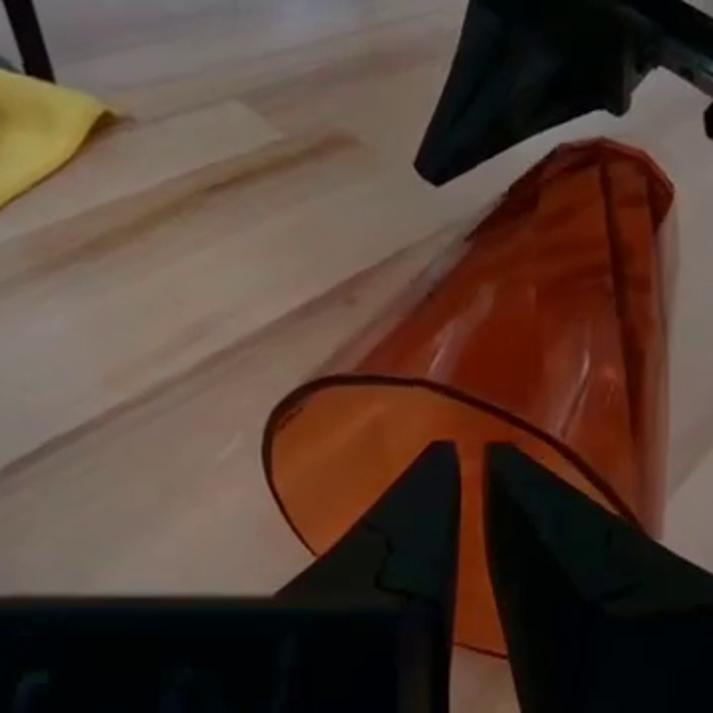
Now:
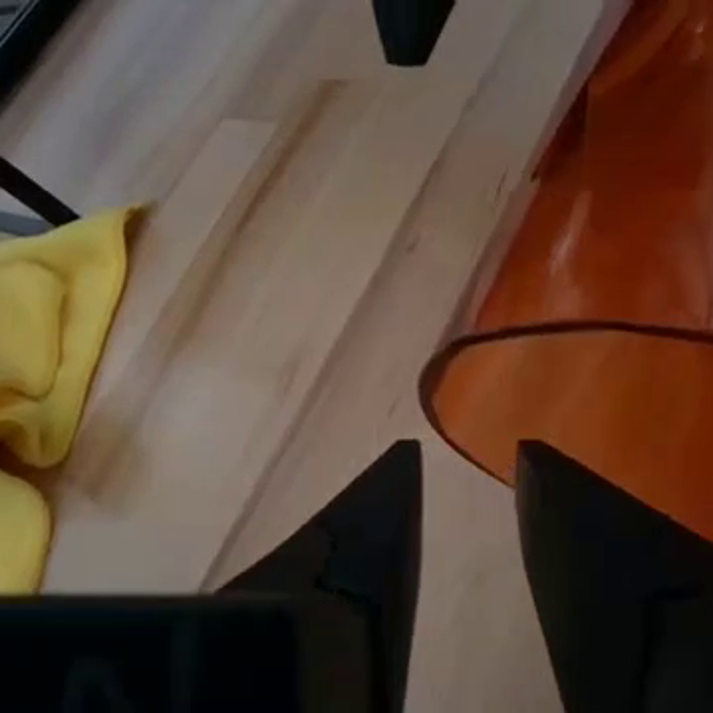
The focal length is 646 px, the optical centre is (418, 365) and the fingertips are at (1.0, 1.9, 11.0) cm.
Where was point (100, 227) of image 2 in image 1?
[69, 103]
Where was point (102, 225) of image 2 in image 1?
[72, 103]
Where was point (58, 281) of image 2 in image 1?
out of view
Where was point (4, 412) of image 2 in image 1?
out of view
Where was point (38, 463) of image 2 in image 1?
out of view
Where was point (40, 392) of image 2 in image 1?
out of view
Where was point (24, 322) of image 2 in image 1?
out of view
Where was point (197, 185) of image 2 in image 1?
[183, 133]
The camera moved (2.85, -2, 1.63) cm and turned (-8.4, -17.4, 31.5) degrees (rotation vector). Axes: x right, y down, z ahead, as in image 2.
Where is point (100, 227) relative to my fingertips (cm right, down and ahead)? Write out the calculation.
Match in image 1: (69, 103)
Lens distortion: small
Without the rotation = (69, 103) rotated by (8.4, 17.4, -31.5) degrees = (177, 192)
Disparity in x = 177 - 100 = 77 px
Pixels from centre = 177 - 418 = -241 px
Depth = (focal length × move right - pixels from centre × move ahead) / disparity = (646 × 2.85 - (-241) × 1.63) / 77 = (1841.1 - (-392.83)) / 77 = 2233.93 / 77 = 29.0 cm
Right of the camera ≈ -14.4 cm
Down from the camera ≈ -6.3 cm
From the fingertips = (right, down, depth) - fingertips = (-14.4, -6.3, 29.0) - (1.0, 1.9, 11.0) = (-15.4, -8.2, 18.0) cm
Between the fingers? no
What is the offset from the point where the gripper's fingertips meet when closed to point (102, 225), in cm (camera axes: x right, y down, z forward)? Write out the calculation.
Match in image 1: (72, 103)
Lens distortion: small
Without the rotation = (72, 103) rotated by (8.4, 17.4, -31.5) degrees = (178, 190)
Disparity in x = 178 - 102 = 76 px
Pixels from centre = 178 - 418 = -240 px
Depth = (focal length × move right - pixels from centre × move ahead) / disparity = (646 × 2.85 - (-240) × 1.63) / 76 = (1841.1 - (-391.2)) / 76 = 2232.3 / 76 = 29.4 cm
Right of the camera ≈ -14.5 cm
Down from the camera ≈ -6.4 cm
From the fingertips = (right, down, depth) - fingertips = (-14.5, -6.4, 29.4) - (1.0, 1.9, 11.0) = (-15.5, -8.3, 18.4) cm
Between the fingers? no
